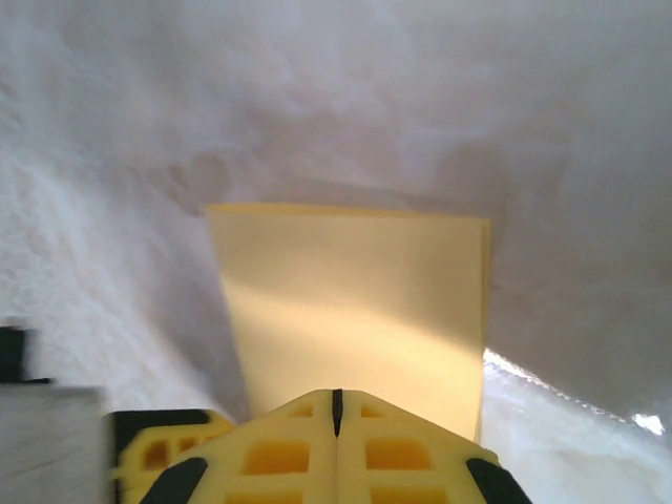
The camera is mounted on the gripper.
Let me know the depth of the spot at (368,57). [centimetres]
Roughly 10.2 centimetres
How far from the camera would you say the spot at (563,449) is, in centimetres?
Roughly 9.6 centimetres
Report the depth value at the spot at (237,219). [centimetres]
Roughly 14.8 centimetres
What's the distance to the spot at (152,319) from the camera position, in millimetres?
Roughly 220 millimetres
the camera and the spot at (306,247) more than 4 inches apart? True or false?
True
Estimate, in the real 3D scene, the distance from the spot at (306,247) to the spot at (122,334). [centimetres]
Roughly 18.2 centimetres
